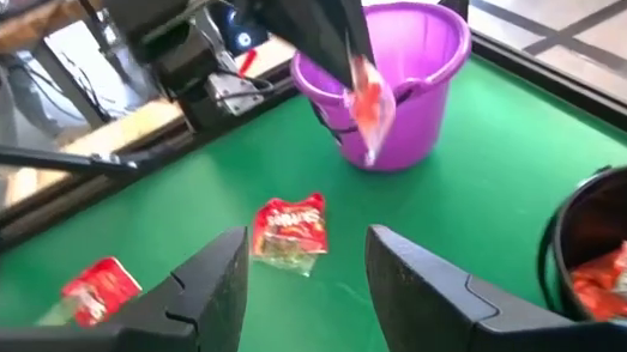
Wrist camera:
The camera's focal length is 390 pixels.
Operator: How far does the arm still need to advance before the fingertips are even with the black bucket seen at [610, 213]? Tell me briefly.
Robot: 0.144 m forward.
Operator: Lateral shift needed to align the end effector with the black bucket seen at [610, 213]? Tell me briefly.
Robot: Should be 0.216 m to the right.
